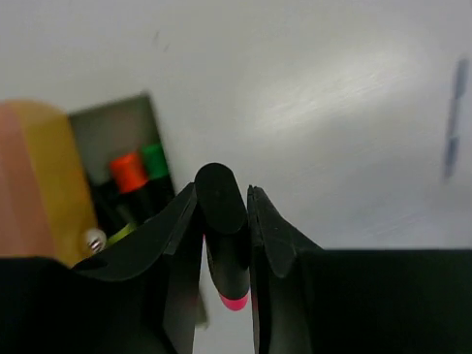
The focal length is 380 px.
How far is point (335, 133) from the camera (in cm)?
43.4
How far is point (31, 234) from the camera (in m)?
0.226
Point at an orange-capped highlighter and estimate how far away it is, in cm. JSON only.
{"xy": [128, 172], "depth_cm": 36.6}
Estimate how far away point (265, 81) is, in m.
0.427
